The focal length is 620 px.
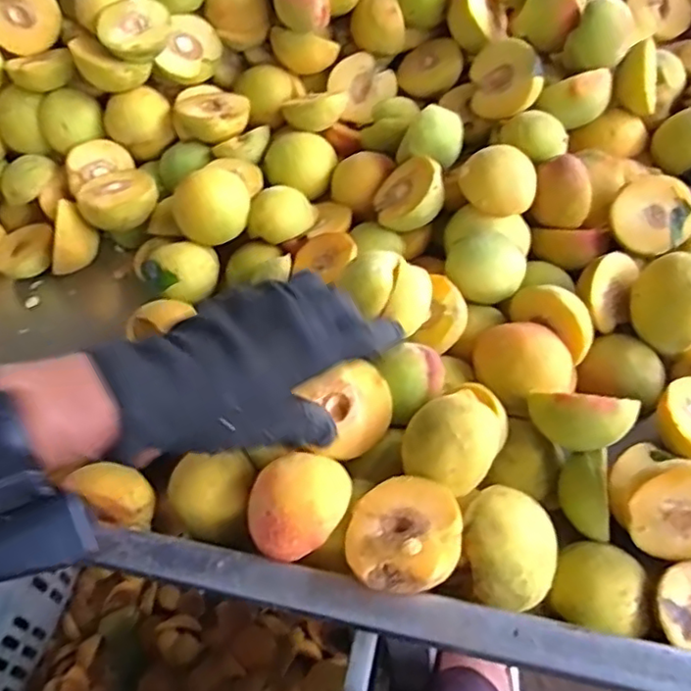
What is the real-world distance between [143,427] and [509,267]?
289 mm

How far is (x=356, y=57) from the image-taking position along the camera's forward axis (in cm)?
58.6

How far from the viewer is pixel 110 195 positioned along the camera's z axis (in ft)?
1.75

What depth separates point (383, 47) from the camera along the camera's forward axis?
0.58 metres

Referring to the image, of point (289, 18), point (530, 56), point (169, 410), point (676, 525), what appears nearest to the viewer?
point (169, 410)

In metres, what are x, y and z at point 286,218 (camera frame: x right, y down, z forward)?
(-0.049, -0.106, 0.514)

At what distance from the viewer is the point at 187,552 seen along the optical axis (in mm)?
350

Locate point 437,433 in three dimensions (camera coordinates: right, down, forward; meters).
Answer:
(0.052, 0.049, 0.351)

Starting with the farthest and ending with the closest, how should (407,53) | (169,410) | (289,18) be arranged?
(407,53) > (289,18) > (169,410)

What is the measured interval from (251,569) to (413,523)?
92 mm

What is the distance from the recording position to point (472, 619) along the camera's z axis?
0.32 meters

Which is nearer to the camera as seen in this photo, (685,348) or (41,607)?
(685,348)

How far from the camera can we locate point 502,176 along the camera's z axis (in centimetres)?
45.3

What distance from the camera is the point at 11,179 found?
0.58 metres

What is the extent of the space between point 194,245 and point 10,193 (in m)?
0.21

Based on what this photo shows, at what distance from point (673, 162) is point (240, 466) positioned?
0.44m

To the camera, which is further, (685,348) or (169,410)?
(685,348)

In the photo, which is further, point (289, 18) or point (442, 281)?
point (289, 18)

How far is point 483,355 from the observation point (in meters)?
0.43

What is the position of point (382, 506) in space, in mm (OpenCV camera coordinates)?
(20, 88, 343)

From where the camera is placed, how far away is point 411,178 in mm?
492

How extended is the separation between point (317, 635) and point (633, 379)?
36.5 centimetres

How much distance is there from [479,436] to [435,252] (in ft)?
0.76
